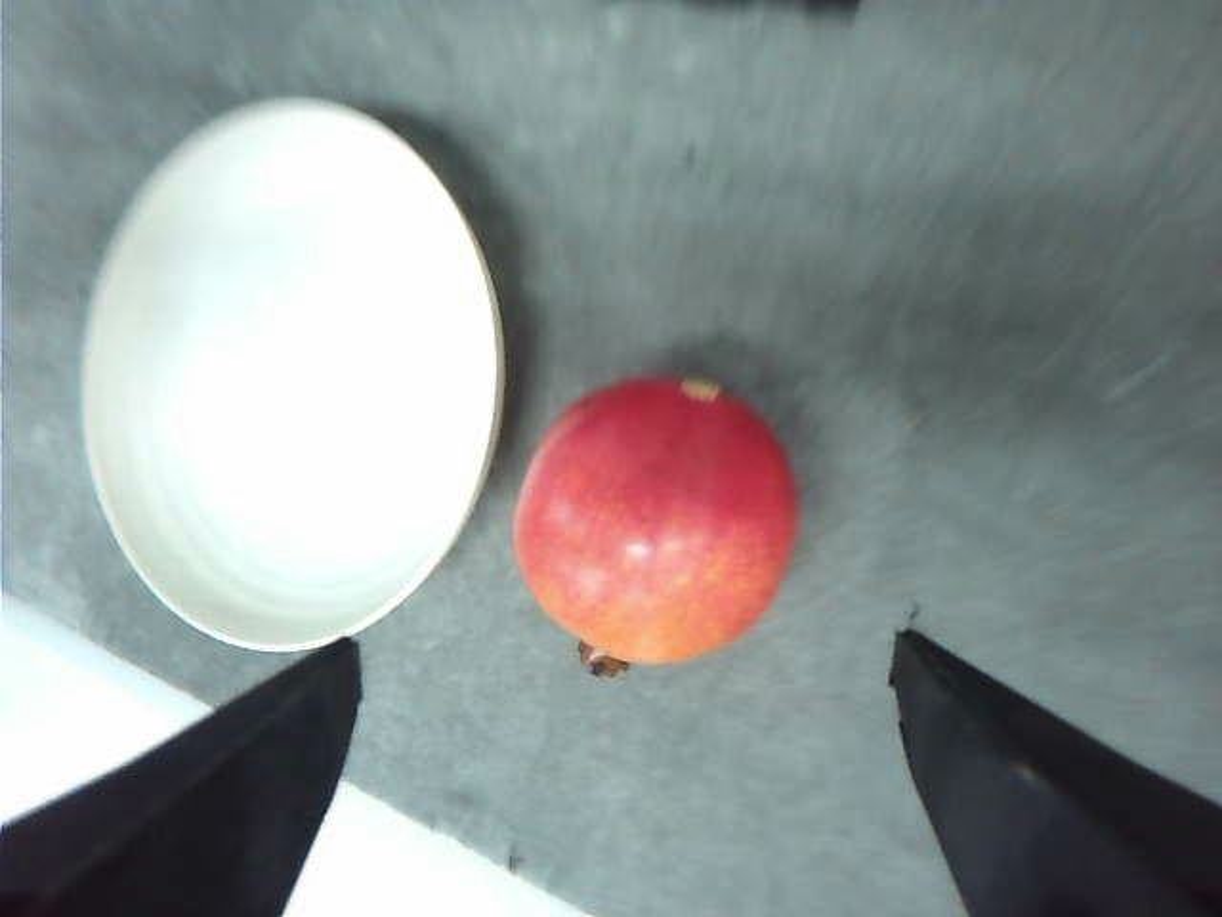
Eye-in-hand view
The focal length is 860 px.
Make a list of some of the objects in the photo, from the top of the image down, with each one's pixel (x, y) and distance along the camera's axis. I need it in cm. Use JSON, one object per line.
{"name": "white bowl", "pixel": [293, 377], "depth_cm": 35.1}
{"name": "red pomegranate", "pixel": [655, 522], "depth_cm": 21.1}

